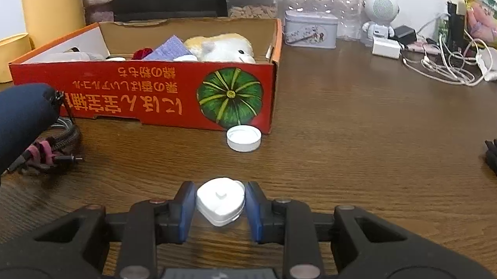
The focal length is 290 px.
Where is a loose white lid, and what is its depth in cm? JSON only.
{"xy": [244, 138], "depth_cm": 24.9}
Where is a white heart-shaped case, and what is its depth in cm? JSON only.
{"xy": [221, 200], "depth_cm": 13.6}
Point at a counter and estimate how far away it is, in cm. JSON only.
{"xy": [358, 130], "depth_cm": 27.3}
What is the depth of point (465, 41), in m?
0.50
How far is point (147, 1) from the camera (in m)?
0.59
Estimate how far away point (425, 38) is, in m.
0.57
